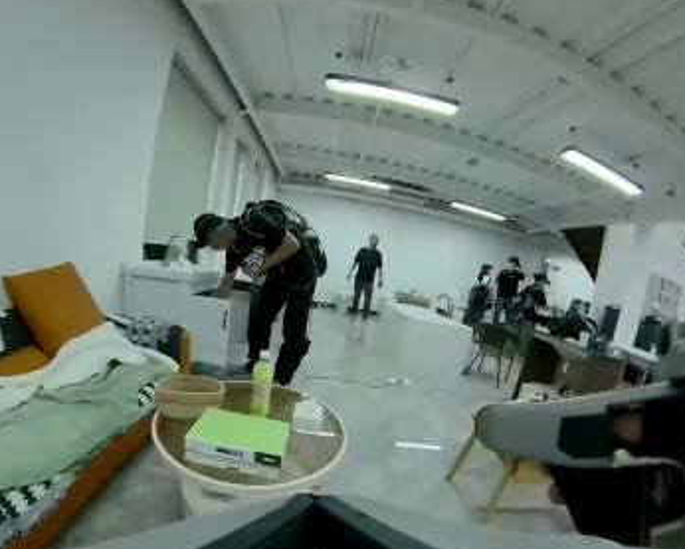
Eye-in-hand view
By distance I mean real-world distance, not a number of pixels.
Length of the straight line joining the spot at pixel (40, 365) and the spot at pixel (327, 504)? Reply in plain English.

About 136 cm.

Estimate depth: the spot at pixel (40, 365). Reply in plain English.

Estimated at 78 cm.

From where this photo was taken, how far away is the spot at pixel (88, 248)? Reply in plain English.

That's 137 cm.

